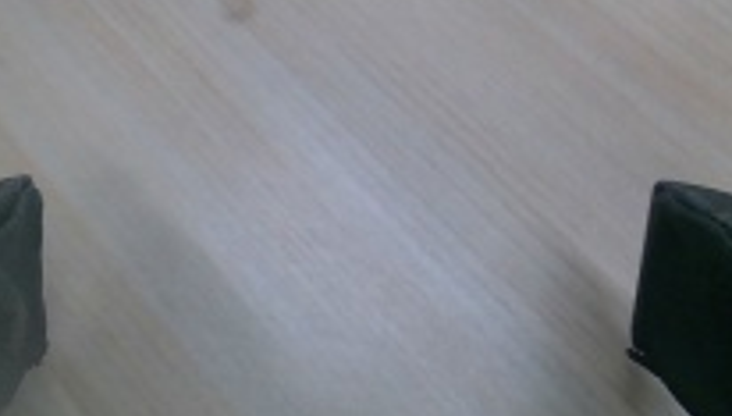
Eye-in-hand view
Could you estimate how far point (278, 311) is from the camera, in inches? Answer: Approximately 4.3 in.
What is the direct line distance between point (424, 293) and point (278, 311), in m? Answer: Approximately 0.021 m.
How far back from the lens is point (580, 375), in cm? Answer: 11.2 cm or so.
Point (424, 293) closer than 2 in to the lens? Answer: Nope
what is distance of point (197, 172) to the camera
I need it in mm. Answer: The depth is 117 mm.
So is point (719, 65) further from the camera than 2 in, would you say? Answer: Yep
